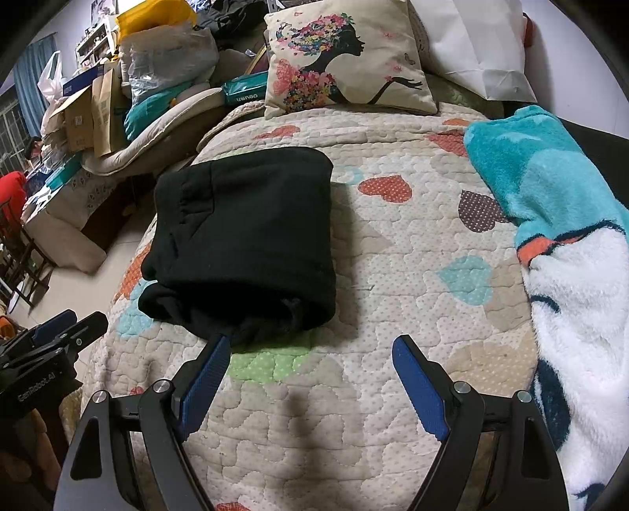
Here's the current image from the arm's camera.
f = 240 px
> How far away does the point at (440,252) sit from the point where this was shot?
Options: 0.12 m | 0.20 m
0.20 m
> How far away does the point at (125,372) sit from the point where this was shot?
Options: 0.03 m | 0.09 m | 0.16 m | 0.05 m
0.16 m
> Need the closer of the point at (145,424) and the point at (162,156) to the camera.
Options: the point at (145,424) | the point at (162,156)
the point at (145,424)
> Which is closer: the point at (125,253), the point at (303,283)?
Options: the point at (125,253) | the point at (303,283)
the point at (303,283)
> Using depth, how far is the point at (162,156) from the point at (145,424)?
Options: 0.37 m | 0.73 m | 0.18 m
0.73 m
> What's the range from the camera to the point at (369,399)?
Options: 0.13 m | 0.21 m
0.13 m
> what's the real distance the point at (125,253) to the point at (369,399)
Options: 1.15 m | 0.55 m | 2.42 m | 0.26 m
1.15 m
